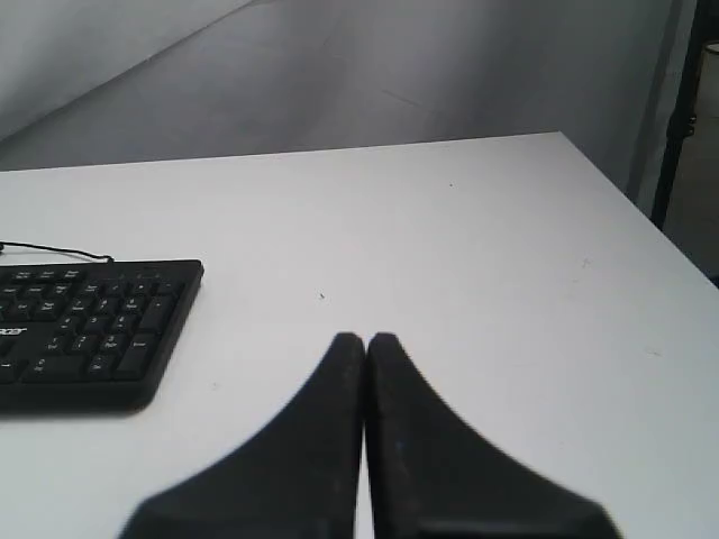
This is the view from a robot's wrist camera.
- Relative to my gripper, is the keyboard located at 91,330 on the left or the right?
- left
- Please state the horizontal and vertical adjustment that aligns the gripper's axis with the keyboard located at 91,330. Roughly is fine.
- left: 182 mm, down: 115 mm
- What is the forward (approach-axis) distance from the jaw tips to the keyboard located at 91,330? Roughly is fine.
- 240 mm
